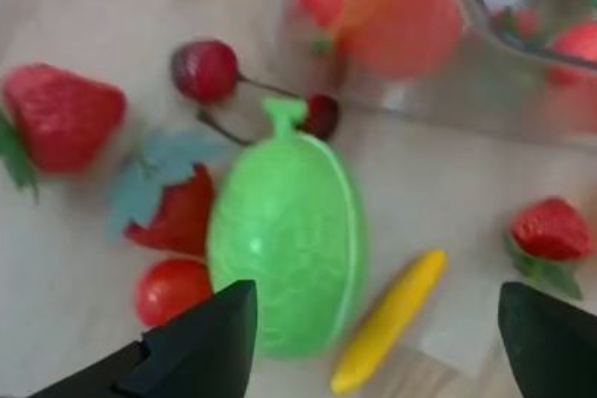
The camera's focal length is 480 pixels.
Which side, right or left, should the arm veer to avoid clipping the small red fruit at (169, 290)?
right

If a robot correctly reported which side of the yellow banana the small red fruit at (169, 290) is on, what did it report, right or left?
left

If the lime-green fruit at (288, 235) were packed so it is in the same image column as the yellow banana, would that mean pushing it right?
yes

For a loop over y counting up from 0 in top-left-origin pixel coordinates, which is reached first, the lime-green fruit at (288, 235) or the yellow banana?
the lime-green fruit

